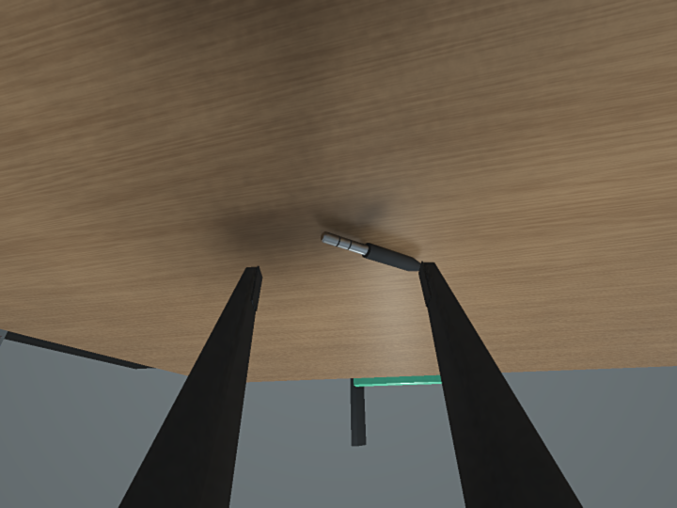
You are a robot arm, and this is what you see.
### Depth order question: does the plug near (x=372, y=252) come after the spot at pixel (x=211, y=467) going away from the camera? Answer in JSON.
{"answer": true}

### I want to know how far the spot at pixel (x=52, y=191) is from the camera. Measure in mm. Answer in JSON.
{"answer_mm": 155}

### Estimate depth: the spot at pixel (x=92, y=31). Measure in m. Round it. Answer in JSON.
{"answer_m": 0.09}

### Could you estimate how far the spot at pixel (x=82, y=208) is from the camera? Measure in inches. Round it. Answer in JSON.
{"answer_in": 7}

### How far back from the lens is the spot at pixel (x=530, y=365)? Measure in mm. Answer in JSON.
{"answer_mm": 542}

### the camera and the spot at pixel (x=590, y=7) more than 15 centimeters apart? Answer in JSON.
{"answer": false}

